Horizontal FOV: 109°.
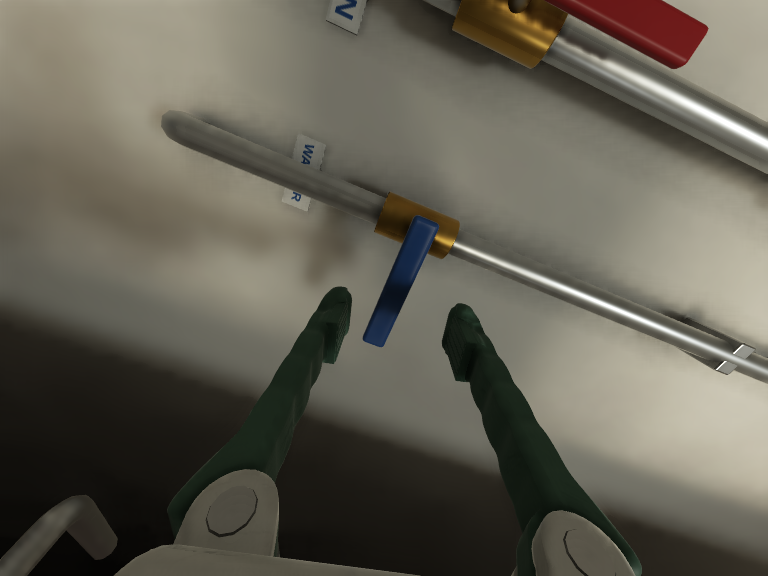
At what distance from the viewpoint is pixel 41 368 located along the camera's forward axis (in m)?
0.342

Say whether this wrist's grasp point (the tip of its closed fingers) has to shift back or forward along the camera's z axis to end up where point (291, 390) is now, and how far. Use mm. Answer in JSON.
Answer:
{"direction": "back", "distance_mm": 80}

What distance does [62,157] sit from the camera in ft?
0.820

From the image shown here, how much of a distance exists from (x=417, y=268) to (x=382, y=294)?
0.031m

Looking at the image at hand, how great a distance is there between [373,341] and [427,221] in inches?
3.80

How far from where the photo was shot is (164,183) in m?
0.255

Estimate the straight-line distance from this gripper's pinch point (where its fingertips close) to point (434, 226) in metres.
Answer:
0.064

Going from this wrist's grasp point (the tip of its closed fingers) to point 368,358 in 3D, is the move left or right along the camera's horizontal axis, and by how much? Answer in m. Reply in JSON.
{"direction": "left", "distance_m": 0.027}

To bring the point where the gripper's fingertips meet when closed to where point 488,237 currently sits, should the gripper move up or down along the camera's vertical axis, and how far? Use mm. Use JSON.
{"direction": "up", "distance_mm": 68}

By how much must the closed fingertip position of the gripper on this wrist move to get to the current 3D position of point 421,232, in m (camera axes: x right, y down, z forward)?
(0.015, -0.056, 0.001)

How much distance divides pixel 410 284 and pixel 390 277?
0.015m

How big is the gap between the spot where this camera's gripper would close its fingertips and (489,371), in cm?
6.9

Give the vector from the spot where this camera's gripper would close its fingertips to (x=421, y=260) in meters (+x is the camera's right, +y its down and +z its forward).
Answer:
(0.016, -0.039, 0.008)

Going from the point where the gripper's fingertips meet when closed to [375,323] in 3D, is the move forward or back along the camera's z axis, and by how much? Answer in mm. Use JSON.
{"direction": "forward", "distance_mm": 27}

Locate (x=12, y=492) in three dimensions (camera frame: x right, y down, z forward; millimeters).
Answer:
(-597, 328, 439)

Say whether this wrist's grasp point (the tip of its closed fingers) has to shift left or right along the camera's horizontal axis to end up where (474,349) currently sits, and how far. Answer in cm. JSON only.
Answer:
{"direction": "right", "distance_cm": 3.7}

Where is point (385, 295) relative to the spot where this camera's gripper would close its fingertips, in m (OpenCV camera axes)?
(-0.008, -0.015, 0.018)

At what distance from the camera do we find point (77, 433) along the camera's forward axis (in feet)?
1.256

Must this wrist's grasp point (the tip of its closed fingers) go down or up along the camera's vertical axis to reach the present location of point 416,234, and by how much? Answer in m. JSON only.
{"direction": "up", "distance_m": 0.055}

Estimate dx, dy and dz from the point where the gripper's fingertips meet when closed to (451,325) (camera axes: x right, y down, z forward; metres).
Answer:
(0.032, 0.002, -0.010)
